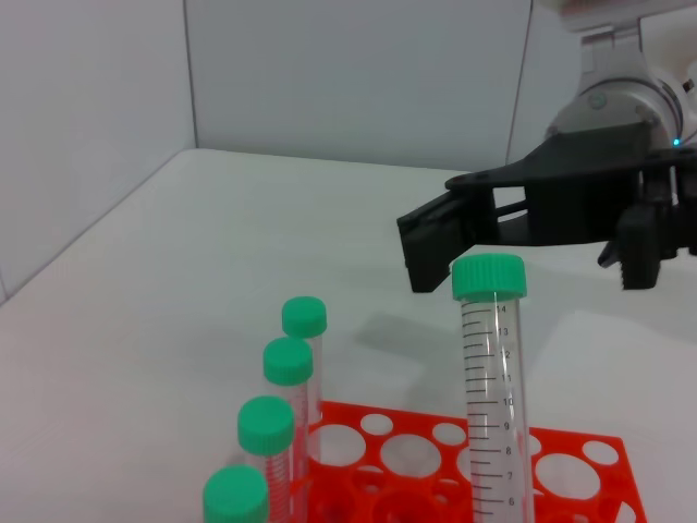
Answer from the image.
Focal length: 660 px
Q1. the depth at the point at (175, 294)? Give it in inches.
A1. 20.6

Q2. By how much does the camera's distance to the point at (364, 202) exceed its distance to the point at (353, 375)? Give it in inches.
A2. 9.6

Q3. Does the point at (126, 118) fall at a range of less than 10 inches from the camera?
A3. no

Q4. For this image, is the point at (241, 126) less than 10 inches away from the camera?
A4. no

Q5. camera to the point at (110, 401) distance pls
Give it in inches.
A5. 16.4

